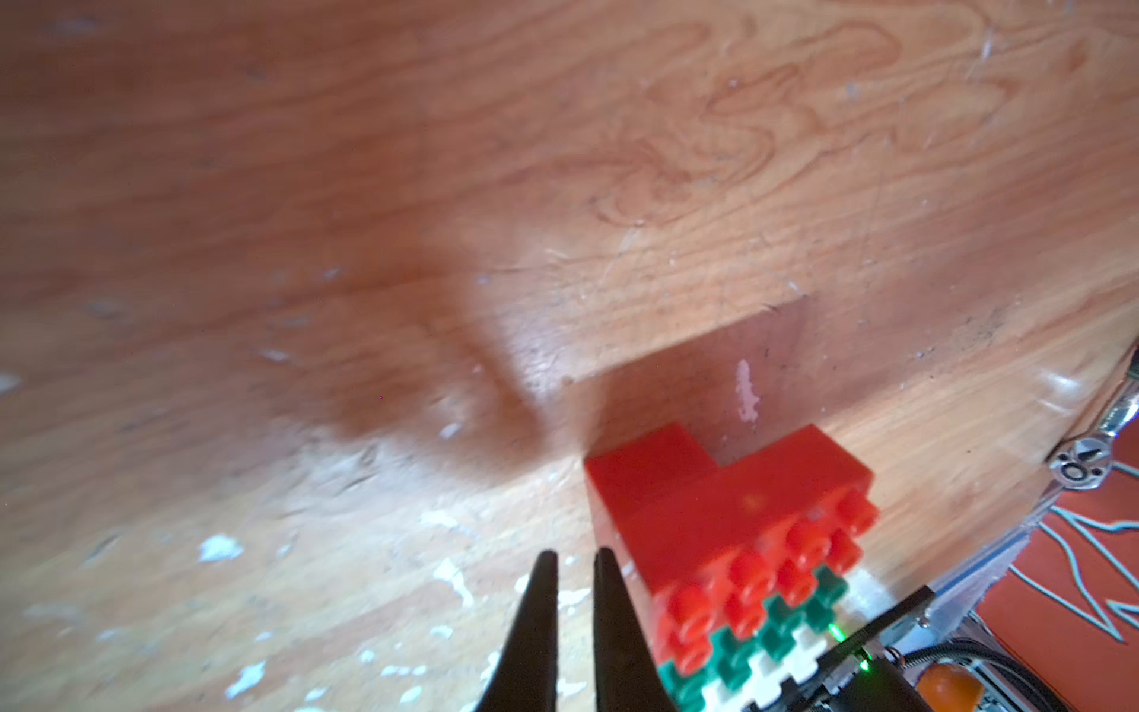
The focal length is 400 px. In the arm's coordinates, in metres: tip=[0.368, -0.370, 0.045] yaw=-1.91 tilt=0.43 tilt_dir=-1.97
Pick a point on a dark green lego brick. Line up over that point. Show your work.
Dark green lego brick: pixel (832, 587)
Going straight down, the gripper lands at: (543, 501)
Error right in the image ≈ 0.071 m
Error up in the image ≈ -0.022 m
Image right, in the arm's axes = (cos(yaw), sin(yaw)) = (cos(-1.91), sin(-1.91)) = (-0.333, -0.943)
Image up, in the arm's axes = (-sin(yaw), cos(yaw)) = (0.943, -0.333)
Move = error right * image right + error up * image up = 0.071 * (-0.333, -0.943) + (-0.022) * (0.943, -0.333) = (-0.044, -0.060) m
Goal = tip + move = (0.368, -0.370) + (-0.044, -0.060) = (0.324, -0.430) m
Distance to move = sqrt((-0.044)^2 + (-0.060)^2) = 0.074 m
Already lined up (within 0.02 m)? 0.074 >= 0.02, so no
